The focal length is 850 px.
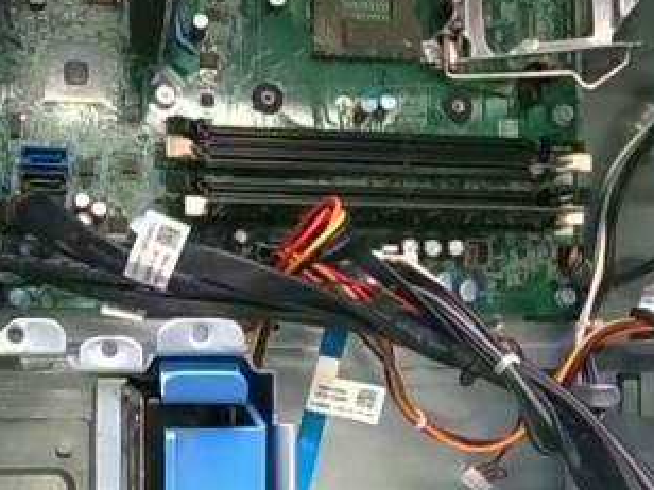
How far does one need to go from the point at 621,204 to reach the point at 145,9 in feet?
0.670

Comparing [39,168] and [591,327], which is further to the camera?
[591,327]

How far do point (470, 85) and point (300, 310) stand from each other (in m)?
0.141

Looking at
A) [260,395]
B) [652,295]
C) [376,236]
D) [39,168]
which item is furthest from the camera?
[652,295]

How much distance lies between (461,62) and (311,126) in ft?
0.206

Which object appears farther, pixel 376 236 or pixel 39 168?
pixel 376 236

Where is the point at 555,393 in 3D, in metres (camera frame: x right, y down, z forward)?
(0.069, 0.046, 0.269)

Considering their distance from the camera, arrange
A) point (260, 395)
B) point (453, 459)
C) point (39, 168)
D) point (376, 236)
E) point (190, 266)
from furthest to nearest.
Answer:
point (453, 459) → point (376, 236) → point (39, 168) → point (190, 266) → point (260, 395)

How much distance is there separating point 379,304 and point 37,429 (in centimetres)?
13.6

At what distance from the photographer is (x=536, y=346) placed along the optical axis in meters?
0.347

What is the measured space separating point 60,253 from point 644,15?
0.751ft

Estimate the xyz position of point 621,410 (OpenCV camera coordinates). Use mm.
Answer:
(104, 60, 315)

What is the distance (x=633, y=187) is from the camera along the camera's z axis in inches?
14.61

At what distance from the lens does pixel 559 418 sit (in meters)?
0.266

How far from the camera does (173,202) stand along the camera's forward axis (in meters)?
0.307

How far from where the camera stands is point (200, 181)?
301 mm

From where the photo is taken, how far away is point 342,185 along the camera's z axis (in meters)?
0.315

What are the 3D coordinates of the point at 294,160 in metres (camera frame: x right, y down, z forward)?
(-0.013, -0.031, 0.315)

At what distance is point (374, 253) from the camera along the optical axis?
306 mm

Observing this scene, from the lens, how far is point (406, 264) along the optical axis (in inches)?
11.68

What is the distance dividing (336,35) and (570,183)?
104 mm

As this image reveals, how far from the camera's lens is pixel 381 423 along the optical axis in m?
0.335

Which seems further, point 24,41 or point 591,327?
point 591,327
